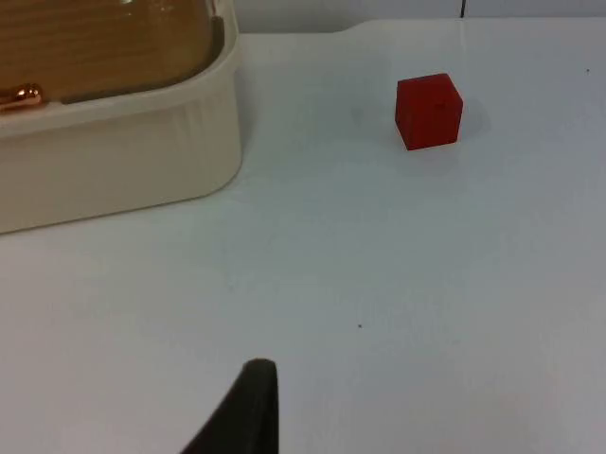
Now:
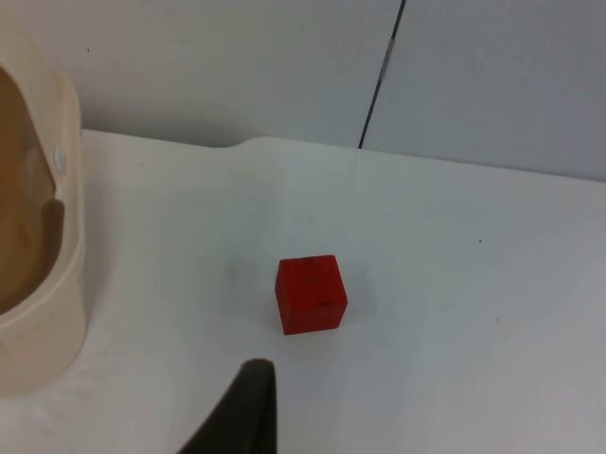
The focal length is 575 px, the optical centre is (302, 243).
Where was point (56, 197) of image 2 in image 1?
[217, 15]
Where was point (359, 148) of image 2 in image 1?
[461, 17]
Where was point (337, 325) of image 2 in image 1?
[455, 139]
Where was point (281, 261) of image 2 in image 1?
[399, 82]
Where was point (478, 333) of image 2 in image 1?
[593, 136]
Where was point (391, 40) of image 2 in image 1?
out of view
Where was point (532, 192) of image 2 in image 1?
out of view
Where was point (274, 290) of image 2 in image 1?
[394, 119]
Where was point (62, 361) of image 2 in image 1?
[226, 170]
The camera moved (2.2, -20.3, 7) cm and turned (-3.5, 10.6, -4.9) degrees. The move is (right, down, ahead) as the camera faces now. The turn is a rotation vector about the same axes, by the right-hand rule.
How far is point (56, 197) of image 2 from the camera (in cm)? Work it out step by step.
Same point in image 1: (217, 15)
Lens distortion: small
Without the rotation = (217, 15) rotated by (3.5, -10.6, 4.9) degrees = (123, -50)
Disparity in y = -50 - 197 = -247 px
Pixels from centre = -50 - 243 = -293 px
Depth = (focal length · move down - pixels from centre · move ahead) / disparity = (575 · (-20.3) - (-293) · 7) / (-247) = (-11672.5 - (-2051)) / (-247) = -9621.5 / (-247) = 39.0 cm
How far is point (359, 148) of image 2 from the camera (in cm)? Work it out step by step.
Same point in image 1: (461, 17)
Lens distortion: small
Without the rotation = (461, 17) rotated by (3.5, -10.6, 4.9) degrees = (373, -6)
Disparity in y = -6 - 148 = -154 px
Pixels from centre = -6 - 243 = -249 px
Depth = (focal length · move down - pixels from centre · move ahead) / disparity = (575 · (-20.3) - (-249) · 7) / (-154) = (-11672.5 - (-1743)) / (-154) = -9929.5 / (-154) = 64.5 cm
